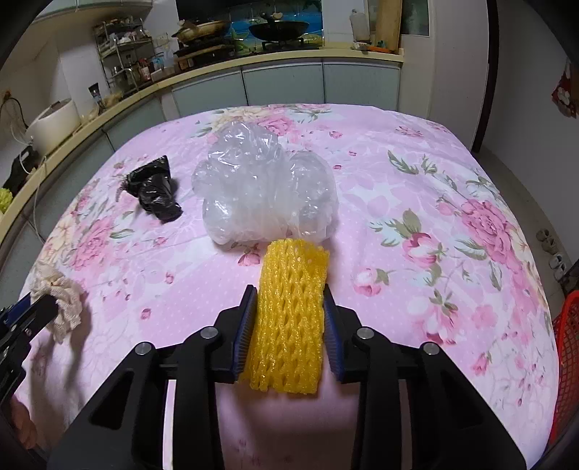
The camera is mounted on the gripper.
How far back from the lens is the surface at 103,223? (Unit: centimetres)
20.0 centimetres
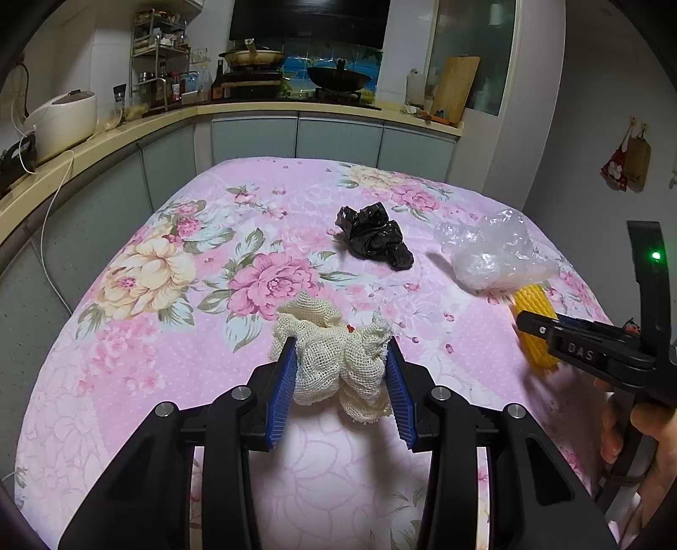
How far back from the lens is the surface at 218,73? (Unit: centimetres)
99.7 centimetres
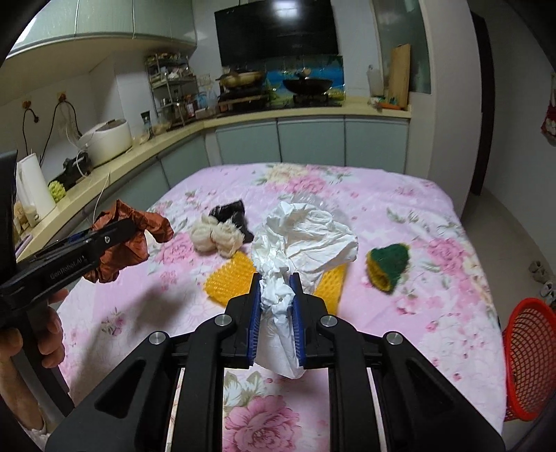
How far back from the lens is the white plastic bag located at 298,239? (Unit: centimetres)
14.2 centimetres
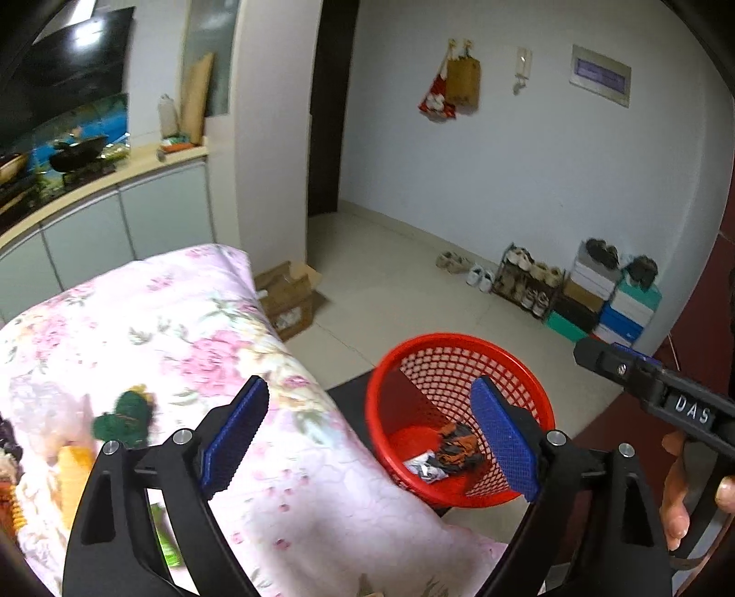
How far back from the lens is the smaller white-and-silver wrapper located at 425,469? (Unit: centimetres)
32.2 centimetres
